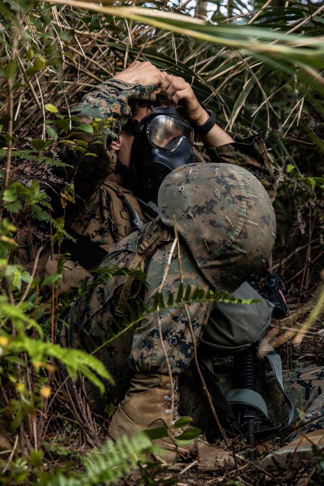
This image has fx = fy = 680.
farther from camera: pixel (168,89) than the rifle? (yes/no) yes
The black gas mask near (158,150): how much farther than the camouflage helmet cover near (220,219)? 0.51 m
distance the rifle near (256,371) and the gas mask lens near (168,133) 0.74 m
